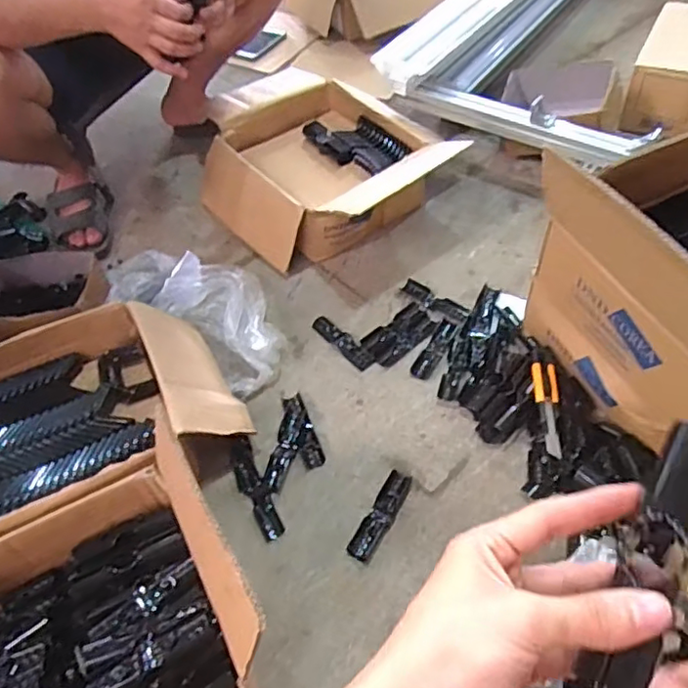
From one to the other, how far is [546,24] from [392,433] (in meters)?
1.21

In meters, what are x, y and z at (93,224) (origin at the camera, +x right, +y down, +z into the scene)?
(-0.501, -0.239, 1.234)

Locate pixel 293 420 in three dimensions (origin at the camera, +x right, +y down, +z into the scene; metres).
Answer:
(-0.075, 0.115, 0.923)

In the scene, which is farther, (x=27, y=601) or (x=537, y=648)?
(x=27, y=601)

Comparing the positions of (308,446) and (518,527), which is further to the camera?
(308,446)

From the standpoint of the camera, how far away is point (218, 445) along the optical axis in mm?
897

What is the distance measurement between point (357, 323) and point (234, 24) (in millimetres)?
658

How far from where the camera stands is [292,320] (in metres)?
1.07

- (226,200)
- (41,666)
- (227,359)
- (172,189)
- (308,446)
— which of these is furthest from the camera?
(172,189)

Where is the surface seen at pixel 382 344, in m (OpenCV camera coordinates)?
(0.064, 0.001, 1.022)

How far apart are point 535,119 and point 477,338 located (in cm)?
43.7

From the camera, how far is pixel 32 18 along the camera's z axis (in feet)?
3.03

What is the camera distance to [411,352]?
3.311 ft

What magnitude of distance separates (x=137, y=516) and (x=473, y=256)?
72.3 cm

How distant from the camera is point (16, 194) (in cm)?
133.3

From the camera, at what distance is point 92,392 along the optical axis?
926mm

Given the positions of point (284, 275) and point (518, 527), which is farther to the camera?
point (284, 275)

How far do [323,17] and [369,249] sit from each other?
2.681 feet

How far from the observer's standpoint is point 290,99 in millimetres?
1308

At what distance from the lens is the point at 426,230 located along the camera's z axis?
1198 millimetres

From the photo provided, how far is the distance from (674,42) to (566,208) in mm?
808

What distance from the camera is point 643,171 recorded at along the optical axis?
91.0cm

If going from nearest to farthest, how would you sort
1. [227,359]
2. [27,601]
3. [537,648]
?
[537,648] < [27,601] < [227,359]
